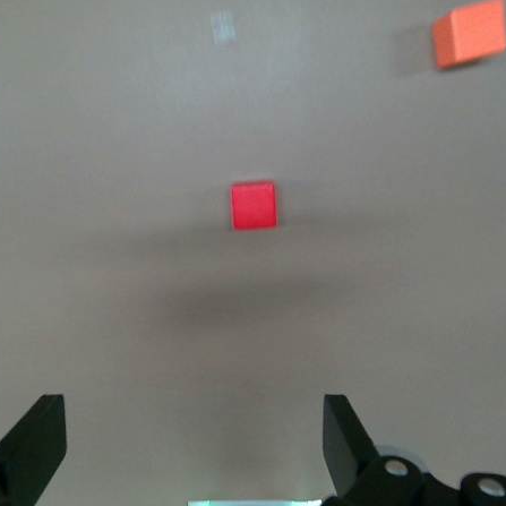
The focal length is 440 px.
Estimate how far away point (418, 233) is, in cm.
52.8
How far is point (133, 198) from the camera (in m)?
0.54
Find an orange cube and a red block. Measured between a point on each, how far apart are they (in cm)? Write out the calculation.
Orange cube: at (469, 33), depth ≈ 43.5 cm
Red block: at (254, 205), depth ≈ 48.8 cm
Difference in the image plane ≈ 27.1 cm
Depth difference = 48.8 - 43.5 = 5.3 cm
Straight-line distance = √(difference in the image plane² + depth difference²) = √(27.1² + 5.3²) = 27.6 cm
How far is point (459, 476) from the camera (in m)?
0.60
